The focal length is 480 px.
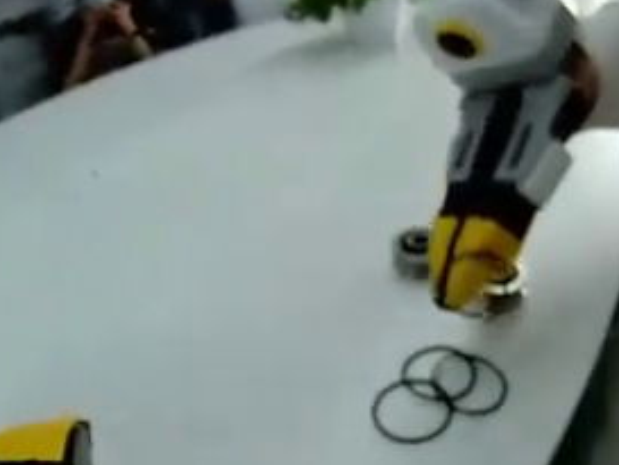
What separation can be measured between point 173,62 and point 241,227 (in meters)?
0.838

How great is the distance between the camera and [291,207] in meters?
0.450

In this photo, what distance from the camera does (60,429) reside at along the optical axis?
0.095 meters

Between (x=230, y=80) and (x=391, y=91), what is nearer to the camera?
(x=391, y=91)

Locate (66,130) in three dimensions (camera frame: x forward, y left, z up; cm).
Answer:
(78.0, 44.3, 17.6)

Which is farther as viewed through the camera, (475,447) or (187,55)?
(187,55)

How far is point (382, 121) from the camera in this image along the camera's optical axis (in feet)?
1.952

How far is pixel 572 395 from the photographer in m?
0.234

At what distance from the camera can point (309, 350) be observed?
301mm

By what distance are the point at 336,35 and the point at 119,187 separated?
752 mm

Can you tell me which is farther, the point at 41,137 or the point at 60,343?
the point at 41,137

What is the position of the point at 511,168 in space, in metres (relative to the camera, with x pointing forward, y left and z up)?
(0.226, -0.102, 0.031)

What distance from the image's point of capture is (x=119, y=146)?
26.08 inches

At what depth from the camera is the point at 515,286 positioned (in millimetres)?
292

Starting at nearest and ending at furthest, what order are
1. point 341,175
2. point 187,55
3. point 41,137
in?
1. point 341,175
2. point 41,137
3. point 187,55

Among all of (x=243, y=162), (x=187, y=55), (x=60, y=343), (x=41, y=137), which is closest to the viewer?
(x=60, y=343)

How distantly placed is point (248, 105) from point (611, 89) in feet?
1.865

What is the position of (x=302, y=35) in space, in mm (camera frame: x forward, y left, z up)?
(1137, 23, 493)

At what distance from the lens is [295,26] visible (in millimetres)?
1261

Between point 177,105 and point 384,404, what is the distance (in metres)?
0.664

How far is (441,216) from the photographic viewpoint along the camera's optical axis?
0.257 meters

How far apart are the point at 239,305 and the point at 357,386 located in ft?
0.374

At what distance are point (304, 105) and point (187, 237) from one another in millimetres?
332
